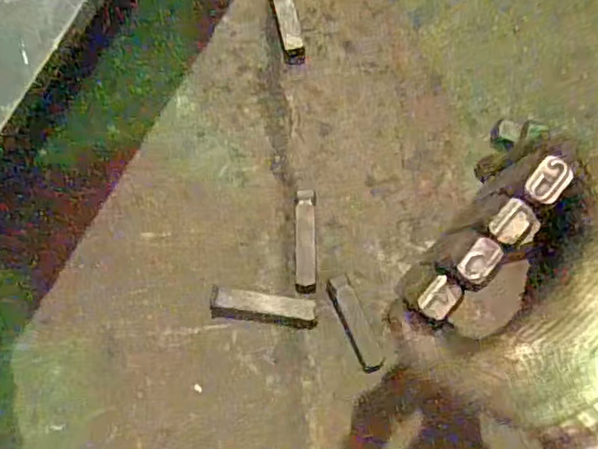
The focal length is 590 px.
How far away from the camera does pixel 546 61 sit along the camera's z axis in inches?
22.78

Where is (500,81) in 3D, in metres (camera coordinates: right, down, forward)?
(0.195, -0.138, 0.576)

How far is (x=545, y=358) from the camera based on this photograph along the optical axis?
25.3cm

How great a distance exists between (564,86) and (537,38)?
55mm

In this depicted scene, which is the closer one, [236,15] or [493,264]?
[493,264]

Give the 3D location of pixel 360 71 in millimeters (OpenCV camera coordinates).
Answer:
(59, -145, 569)

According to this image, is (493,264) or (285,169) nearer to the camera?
(493,264)

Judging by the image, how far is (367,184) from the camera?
0.56m

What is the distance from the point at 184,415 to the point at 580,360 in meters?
0.37

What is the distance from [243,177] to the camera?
54.6 centimetres

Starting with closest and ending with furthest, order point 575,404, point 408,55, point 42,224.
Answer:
1. point 575,404
2. point 42,224
3. point 408,55

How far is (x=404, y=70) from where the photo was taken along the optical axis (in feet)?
1.88

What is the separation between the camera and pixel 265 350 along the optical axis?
533 millimetres

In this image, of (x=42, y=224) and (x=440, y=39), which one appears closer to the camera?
(x=42, y=224)

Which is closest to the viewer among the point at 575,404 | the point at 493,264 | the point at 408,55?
the point at 493,264

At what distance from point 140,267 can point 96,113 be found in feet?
0.47

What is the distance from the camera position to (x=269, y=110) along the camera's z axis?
21.90 inches

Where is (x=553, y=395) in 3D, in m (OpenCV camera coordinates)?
(0.112, 0.075, 0.258)

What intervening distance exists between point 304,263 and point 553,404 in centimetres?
29.6

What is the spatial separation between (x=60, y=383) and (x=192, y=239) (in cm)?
16.9

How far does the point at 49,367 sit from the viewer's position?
519 mm

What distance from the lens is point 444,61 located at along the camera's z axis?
575 millimetres

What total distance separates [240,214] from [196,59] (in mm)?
149
